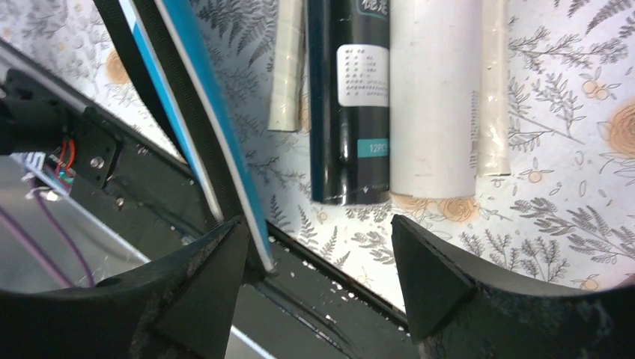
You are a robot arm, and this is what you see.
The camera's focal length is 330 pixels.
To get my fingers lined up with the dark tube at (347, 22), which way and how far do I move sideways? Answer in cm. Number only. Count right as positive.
+2.0
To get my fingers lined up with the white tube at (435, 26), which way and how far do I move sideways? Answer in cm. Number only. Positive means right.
+7.8
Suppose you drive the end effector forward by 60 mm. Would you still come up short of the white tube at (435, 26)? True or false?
True.
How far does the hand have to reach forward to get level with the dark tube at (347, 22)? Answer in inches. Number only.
6.2
